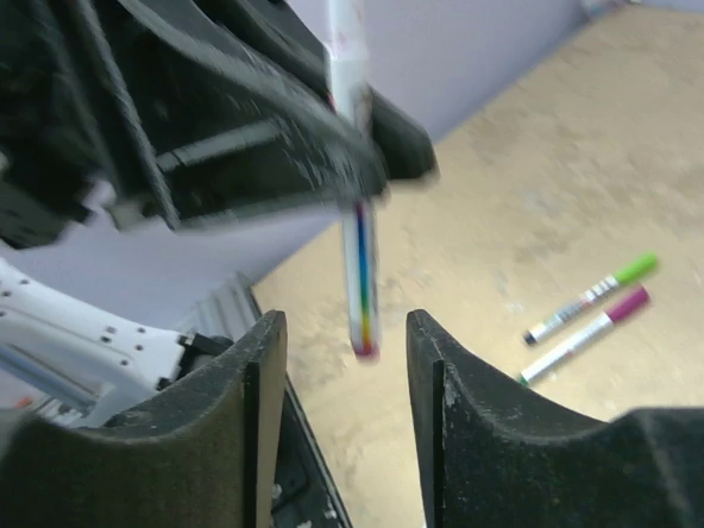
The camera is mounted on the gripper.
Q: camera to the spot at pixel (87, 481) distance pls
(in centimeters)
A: 4.2 cm
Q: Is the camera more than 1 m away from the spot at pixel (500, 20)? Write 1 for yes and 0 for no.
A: 0
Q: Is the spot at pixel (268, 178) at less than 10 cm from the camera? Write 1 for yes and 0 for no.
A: 0
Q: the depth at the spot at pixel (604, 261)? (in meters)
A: 0.503 m
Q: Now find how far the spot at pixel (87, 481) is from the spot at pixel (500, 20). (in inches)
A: 33.4 in
